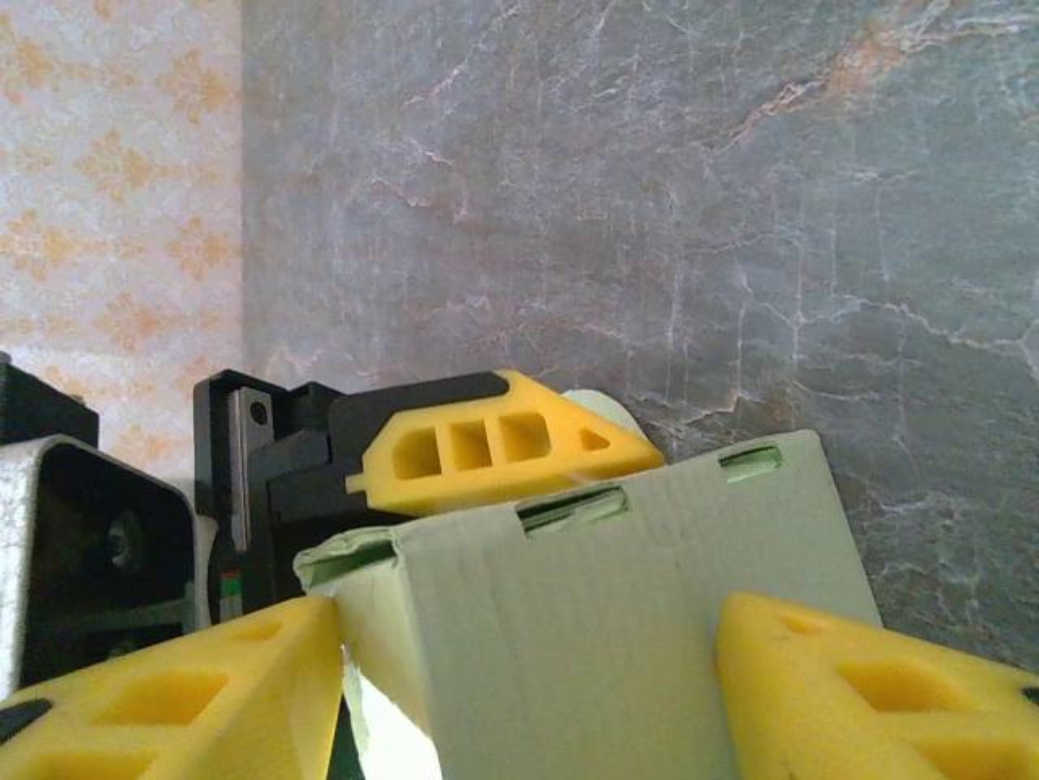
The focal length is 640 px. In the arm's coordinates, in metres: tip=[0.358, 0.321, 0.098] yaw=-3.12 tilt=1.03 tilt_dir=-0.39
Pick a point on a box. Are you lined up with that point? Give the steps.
Box: at (539, 632)
Going straight down, the gripper lands at: (528, 623)
Error right in the picture ≈ 0.011 m
Error up in the picture ≈ 0.005 m
Picture right, in the arm's axes = (cos(yaw), sin(yaw)) = (cos(-3.12), sin(-3.12)) = (-1.000, -0.022)
Picture up, in the arm's axes = (-sin(yaw), cos(yaw)) = (0.022, -1.000)
Move = error right × picture right + error up × picture up = 0.011 × (-1.000, -0.022) + 0.005 × (0.022, -1.000) = (-0.011, -0.005) m
Goal = tip + move = (0.358, 0.321) + (-0.011, -0.005) = (0.347, 0.316) m
Length of the move = √((-0.011)² + (-0.005)²) = 0.012 m
Lined up (within 0.02 m)? 0.012 < 0.02, so yes
